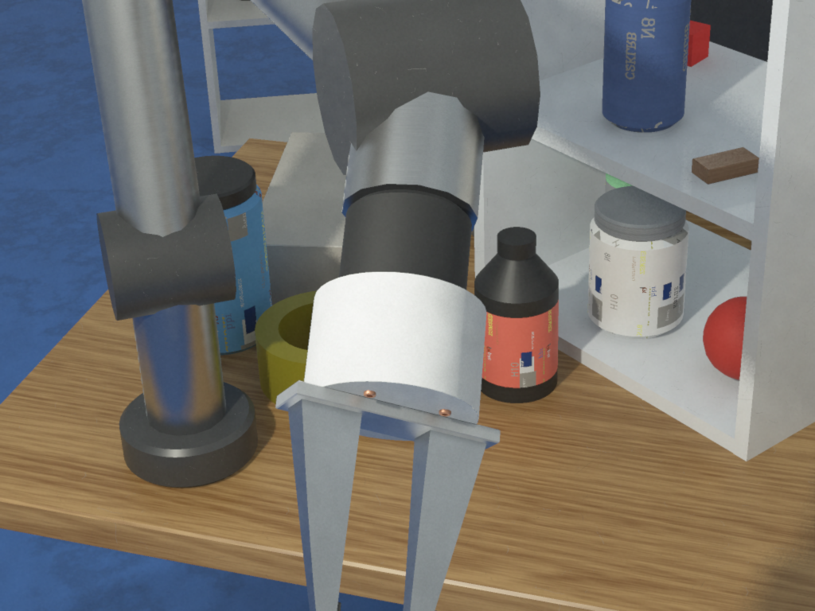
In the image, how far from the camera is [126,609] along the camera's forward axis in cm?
210.9

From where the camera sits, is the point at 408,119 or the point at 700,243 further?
the point at 700,243

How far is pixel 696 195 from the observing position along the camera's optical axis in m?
1.105

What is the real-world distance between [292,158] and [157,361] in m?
0.412

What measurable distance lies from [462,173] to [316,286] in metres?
0.694

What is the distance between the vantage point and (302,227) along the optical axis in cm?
136.2

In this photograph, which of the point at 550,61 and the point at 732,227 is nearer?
the point at 732,227

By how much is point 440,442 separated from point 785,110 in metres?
0.474

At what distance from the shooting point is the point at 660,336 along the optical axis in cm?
128.3

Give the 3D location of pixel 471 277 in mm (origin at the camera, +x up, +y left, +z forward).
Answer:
(25, -57, 1403)

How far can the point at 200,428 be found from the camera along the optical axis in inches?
45.28

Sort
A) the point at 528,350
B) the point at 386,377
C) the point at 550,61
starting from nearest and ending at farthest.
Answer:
the point at 386,377 < the point at 528,350 < the point at 550,61

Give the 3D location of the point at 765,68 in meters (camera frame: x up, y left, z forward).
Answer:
(0.196, -0.296, 1.297)

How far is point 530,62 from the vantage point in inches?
26.83

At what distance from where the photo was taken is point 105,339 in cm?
133.5

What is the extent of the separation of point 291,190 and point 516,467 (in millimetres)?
395

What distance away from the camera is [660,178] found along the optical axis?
44.49 inches
